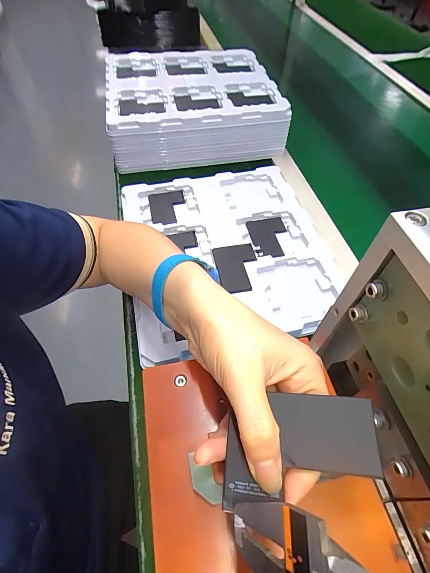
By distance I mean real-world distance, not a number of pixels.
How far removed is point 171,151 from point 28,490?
0.515 meters

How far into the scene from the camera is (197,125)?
1.724 feet

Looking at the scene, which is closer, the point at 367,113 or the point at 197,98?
the point at 197,98

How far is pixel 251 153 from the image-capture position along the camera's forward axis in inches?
23.13

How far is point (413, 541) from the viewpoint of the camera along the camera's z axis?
176 millimetres

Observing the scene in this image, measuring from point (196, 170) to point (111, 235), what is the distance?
31.9 cm

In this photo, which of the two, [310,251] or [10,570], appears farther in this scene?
[310,251]

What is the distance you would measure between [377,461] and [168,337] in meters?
0.260

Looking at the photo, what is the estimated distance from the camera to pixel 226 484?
158 millimetres

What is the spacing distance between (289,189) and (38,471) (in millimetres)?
490

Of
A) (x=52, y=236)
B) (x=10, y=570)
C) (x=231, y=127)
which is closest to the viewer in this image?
(x=10, y=570)

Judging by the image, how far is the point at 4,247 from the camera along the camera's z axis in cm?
24.6

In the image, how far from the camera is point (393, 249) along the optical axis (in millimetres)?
147

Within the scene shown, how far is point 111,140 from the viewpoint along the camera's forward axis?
513 mm

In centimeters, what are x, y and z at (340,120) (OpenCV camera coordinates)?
(35.5, -46.8, 86.3)

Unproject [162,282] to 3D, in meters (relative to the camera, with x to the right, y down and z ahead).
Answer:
(-0.042, -0.004, 0.247)

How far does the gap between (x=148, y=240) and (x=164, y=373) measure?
13.0 centimetres

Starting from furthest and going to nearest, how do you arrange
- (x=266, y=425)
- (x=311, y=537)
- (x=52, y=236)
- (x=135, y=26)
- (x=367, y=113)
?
(x=135, y=26)
(x=367, y=113)
(x=52, y=236)
(x=266, y=425)
(x=311, y=537)

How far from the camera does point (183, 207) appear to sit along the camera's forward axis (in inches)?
19.77

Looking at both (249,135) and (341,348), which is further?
(249,135)

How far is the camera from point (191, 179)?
520mm

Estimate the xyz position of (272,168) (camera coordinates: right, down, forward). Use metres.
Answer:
(0.105, -0.214, 0.555)

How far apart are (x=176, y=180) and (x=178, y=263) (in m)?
0.317
